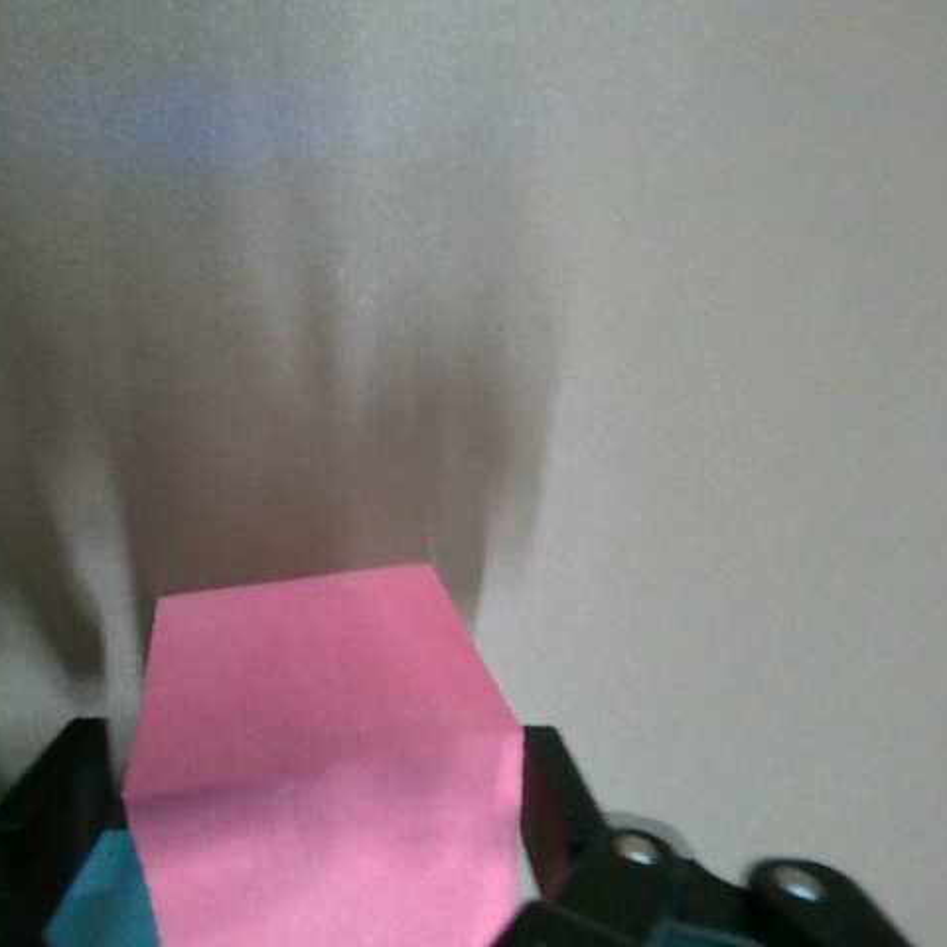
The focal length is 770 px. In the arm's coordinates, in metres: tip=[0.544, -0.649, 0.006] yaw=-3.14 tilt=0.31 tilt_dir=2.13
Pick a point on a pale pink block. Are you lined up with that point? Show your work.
Pale pink block: at (328, 760)
Where the gripper would land: (308, 729)
Error right in the picture ≈ -0.001 m
Error up in the picture ≈ 0.038 m, ignoring height (the point only appears below the landing spot because of the viewpoint)
Picture right, in the arm's axes = (cos(yaw), sin(yaw)) = (cos(-3.14), sin(-3.14)) = (-1.000, -0.002)
Picture up, in the arm's axes = (-sin(yaw), cos(yaw)) = (0.002, -1.000)
Move = error right × picture right + error up × picture up = -0.001 × (-1.000, -0.002) + 0.038 × (0.002, -1.000) = (0.001, -0.038) m
New position = tip + move = (0.544, -0.649) + (0.001, -0.038) = (0.545, -0.687) m
Length of the move = √(0.001² + (-0.038)²) = 0.038 m
Lined up (within 0.02 m)? 0.038 ≥ 0.02, so no
